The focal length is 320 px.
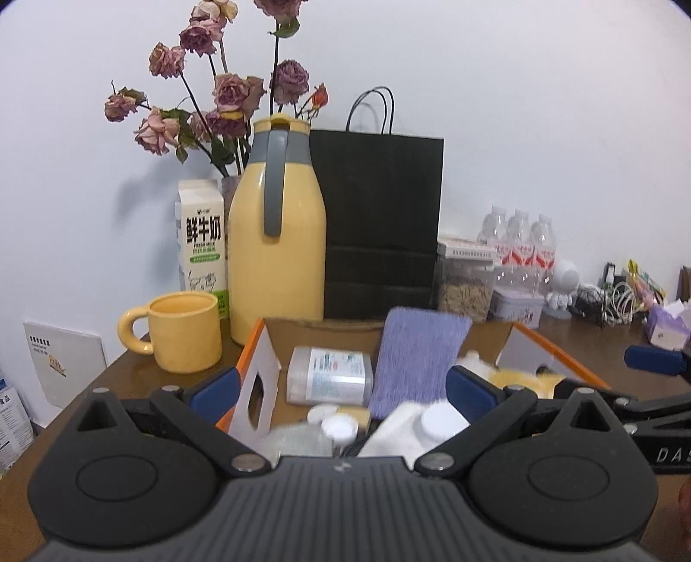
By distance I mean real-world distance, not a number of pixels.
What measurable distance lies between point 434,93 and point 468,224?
290mm

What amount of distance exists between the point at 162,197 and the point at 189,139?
0.233m

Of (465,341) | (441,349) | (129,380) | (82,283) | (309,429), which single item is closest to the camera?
(309,429)

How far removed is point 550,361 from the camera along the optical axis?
0.303m

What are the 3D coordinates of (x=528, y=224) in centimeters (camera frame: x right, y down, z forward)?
(42.1, -14.5, 63.5)

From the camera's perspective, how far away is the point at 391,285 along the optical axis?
553mm

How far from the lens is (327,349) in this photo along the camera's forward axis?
1.203 feet

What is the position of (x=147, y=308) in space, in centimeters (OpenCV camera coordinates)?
(-23.8, 2.3, 34.2)

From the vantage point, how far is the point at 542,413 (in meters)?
0.078

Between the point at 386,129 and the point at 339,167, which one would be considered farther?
the point at 386,129

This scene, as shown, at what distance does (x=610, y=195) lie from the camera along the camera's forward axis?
61.5 cm

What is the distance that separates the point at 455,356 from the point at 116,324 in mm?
816

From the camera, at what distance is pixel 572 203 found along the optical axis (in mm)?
625

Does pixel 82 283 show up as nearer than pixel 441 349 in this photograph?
No

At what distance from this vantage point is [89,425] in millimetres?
65

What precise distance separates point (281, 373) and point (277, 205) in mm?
192

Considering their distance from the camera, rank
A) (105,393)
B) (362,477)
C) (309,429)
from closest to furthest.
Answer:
(362,477), (105,393), (309,429)

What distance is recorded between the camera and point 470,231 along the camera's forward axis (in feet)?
2.122

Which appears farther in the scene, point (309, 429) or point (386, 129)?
point (386, 129)

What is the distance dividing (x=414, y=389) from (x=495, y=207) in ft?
1.608

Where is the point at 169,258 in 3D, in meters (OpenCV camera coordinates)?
(-0.391, -0.069, 0.651)

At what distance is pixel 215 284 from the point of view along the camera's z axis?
502 millimetres

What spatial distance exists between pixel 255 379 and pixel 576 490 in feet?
0.866
